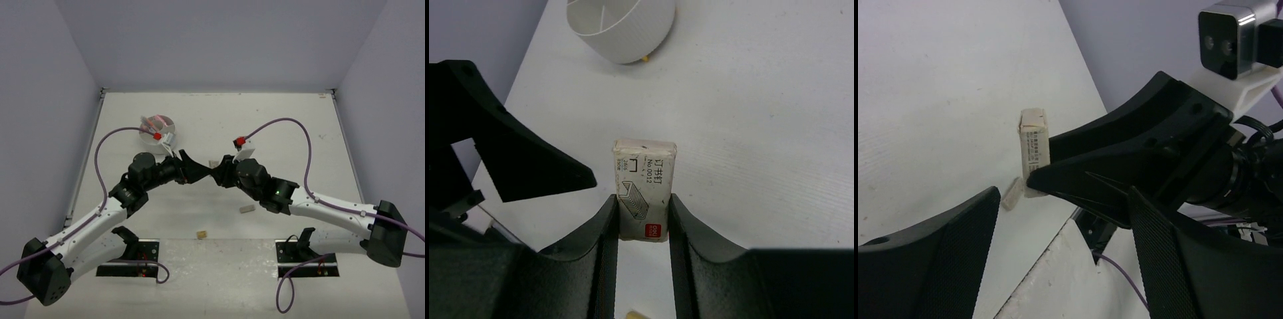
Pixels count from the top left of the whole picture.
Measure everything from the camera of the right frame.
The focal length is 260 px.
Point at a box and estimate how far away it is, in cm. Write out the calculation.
Location: (1034, 143)
Endpoints: (1021, 153), (1049, 151)
Apparent size = sqrt((1049 - 1021)**2 + (153 - 151)**2) = 28 px
True size ~ 1.7 cm
Distance from the camera = focal length * true size / apparent size = 260 * 1.7 / 28 = 15.8 cm
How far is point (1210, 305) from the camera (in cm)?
7.0
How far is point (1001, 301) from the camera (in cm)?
34.0
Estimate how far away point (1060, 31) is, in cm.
64.7
